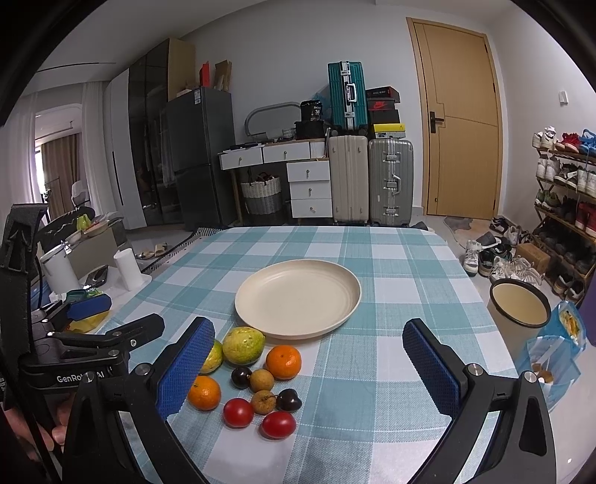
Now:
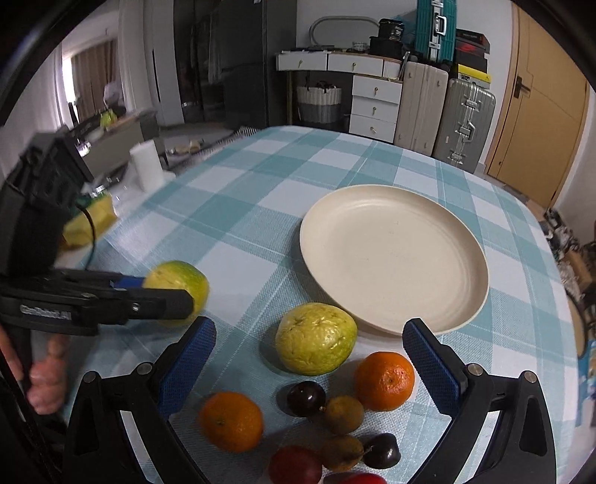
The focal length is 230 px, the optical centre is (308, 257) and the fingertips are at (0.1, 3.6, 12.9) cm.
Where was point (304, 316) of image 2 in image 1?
[233, 331]
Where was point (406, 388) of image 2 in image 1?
[296, 361]
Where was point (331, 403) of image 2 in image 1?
[253, 373]
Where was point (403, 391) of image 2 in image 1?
[294, 363]
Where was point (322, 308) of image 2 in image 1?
[242, 327]
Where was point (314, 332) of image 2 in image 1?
[237, 336]
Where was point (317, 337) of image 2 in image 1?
[238, 338]
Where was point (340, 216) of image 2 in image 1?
[262, 286]
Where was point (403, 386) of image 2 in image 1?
[293, 360]
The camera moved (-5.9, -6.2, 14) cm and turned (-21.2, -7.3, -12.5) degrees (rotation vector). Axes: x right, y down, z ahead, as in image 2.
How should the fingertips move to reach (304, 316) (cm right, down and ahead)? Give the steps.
Same point in image 1: (233, 331)
Lens distortion: small
Corrected for the turn = (233, 331) rotated by (21.2, 7.3, 12.5) degrees = (262, 230)
Parallax in y = 230 - 316 = -86 px
Pixels from centre = 230 - 257 = -27 px
Depth = (focal length * move down - pixels from centre * move ahead) / parallax = (230 * (-6.2) - (-27) * 14) / (-86) = (-1426 - (-378)) / (-86) = -1048 / (-86) = 12.2 cm
Right of the camera = (x - centre x) * depth / focal length = (304 - 308) * 12.2 / 230 = -0.2 cm
Down from the camera = (y - centre y) * depth / focal length = (316 - 257) * 12.2 / 230 = 3.1 cm
From the fingertips = (right, down, depth) - fingertips = (-0.2, 3.1, 12.2) - (0.1, 3.6, 12.9) = (-0.3, -0.5, -0.7) cm
Between the fingers? yes
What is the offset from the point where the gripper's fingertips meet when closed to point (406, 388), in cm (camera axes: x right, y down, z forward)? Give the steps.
Same point in image 1: (296, 361)
Lens distortion: too large to triangulate
Depth by eye ~ 11.3 cm
Right of the camera ~ 6.0 cm
Down from the camera ~ 7.9 cm
From the fingertips = (right, down, depth) - fingertips = (6.0, 7.9, 11.3) - (0.1, 3.6, 12.9) = (5.9, 4.3, -1.6) cm
Between the fingers? no
